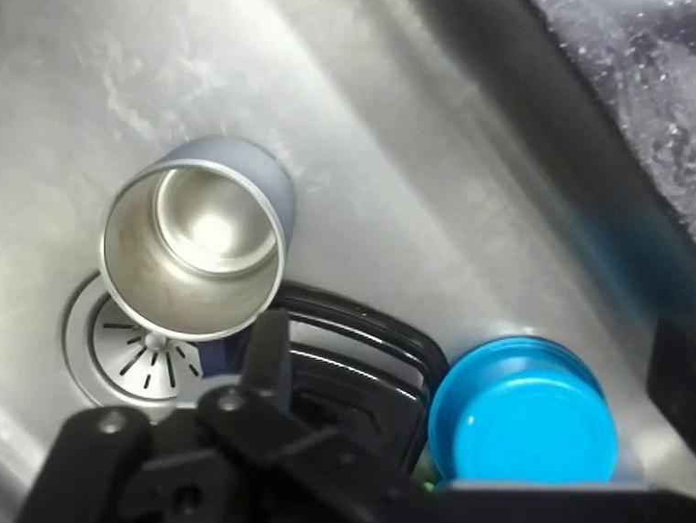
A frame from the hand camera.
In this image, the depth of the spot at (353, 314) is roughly 41.4 centimeters.
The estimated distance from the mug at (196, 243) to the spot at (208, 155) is 7.6 centimeters.
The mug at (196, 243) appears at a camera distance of 40.9 centimeters.
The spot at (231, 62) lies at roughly 38.3 centimeters from the camera.
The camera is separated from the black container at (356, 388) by 40.1 centimeters.
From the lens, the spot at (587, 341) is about 43.1 centimeters away.
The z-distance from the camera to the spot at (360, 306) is 42.0 centimeters.
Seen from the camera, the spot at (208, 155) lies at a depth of 35.0 centimeters.
